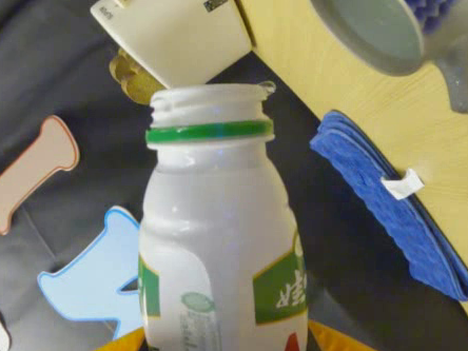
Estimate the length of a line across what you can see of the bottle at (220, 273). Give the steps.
Real span ≈ 5.5 cm
Endpoints: (140, 276), (305, 271)
Span in the image = √((305 − 140)² + (276 − 271)²) = 165 px
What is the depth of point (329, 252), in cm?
53.8
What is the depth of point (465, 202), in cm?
28.0
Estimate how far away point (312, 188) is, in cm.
54.4
